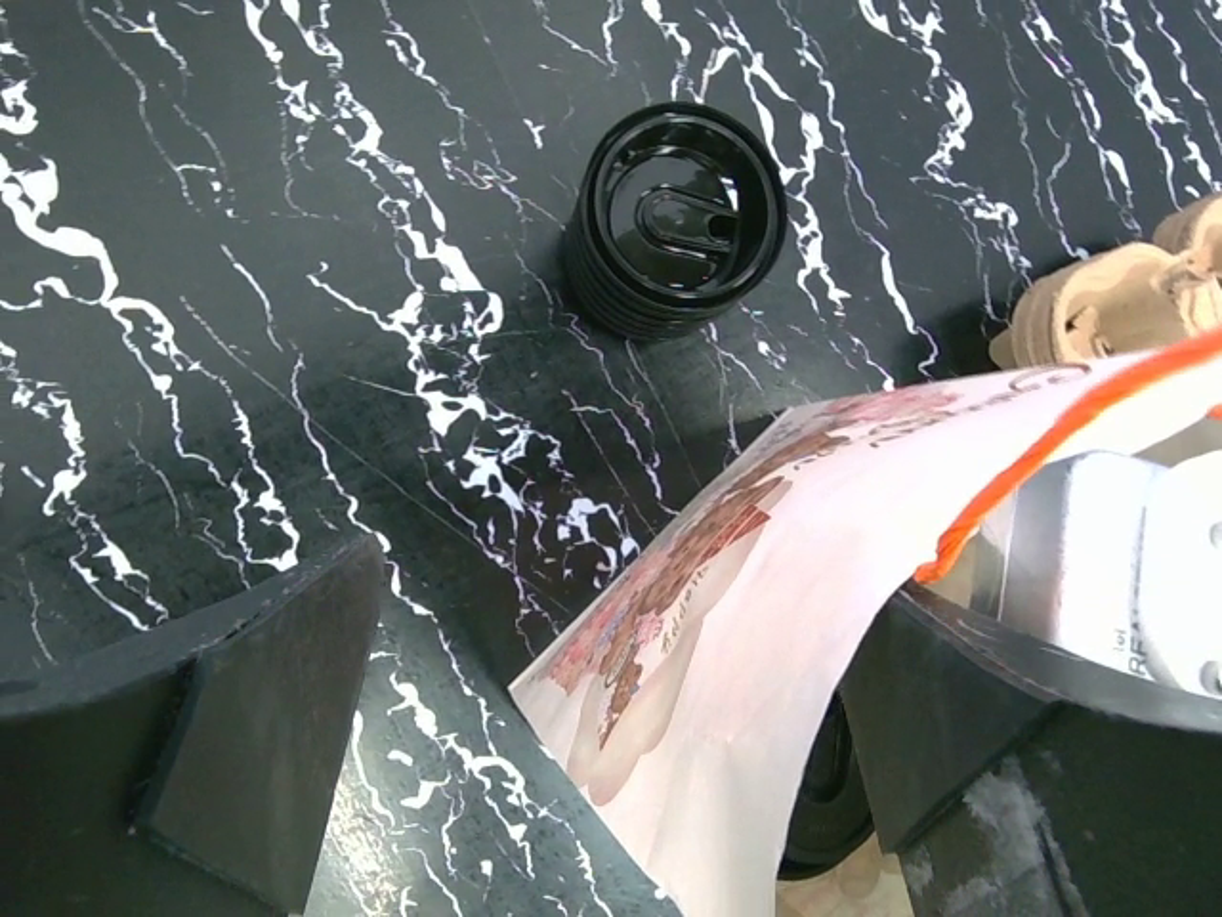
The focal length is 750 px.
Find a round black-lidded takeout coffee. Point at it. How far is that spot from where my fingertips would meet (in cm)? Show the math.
Where the fingertips would meet: pixel (604, 562), depth: about 14.9 cm
Round black-lidded takeout coffee: pixel (676, 228), depth: about 33.0 cm
Ahead = object depth - fingertip depth = 33.0 - 14.9 = 18.1 cm
Right of the fingertips: about 3.0 cm
Down from the fingertips: about -12.4 cm
Straight-line distance = sqrt(ahead^2 + right^2 + down^2) = sqrt(18.1^2 + 3.0^2 + (-12.4)^2) = 22.1 cm
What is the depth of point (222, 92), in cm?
34.1
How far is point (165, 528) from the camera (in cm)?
32.5
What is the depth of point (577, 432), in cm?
37.7
